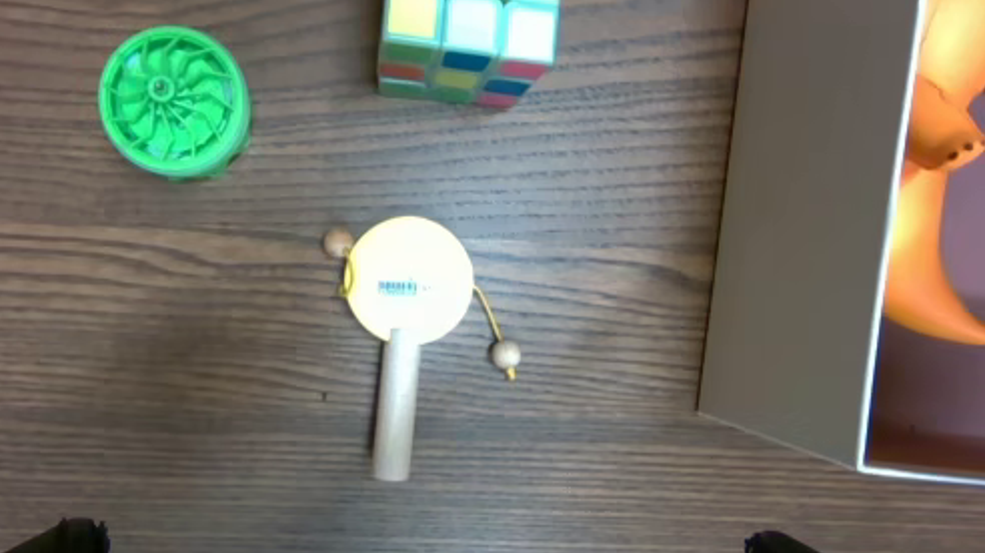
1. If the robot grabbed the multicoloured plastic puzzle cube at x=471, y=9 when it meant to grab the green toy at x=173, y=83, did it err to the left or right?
right
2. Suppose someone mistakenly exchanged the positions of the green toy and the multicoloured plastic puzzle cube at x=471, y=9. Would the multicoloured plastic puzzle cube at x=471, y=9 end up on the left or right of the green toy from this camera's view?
left
